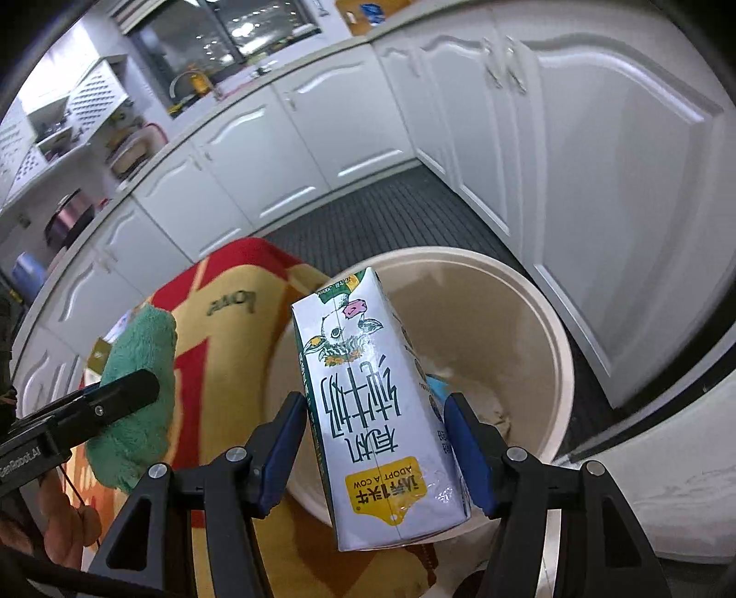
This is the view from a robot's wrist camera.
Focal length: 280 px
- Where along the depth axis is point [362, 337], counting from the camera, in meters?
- The camera is 0.118 meters from point [362, 337].
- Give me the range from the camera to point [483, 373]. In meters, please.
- Its depth is about 0.399 meters.
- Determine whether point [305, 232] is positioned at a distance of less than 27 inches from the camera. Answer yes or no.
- No.
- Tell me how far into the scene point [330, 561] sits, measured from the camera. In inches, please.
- Close to 7.4 inches.
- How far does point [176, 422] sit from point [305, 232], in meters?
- roughly 1.232 meters
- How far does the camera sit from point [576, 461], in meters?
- About 0.410 meters from the camera.
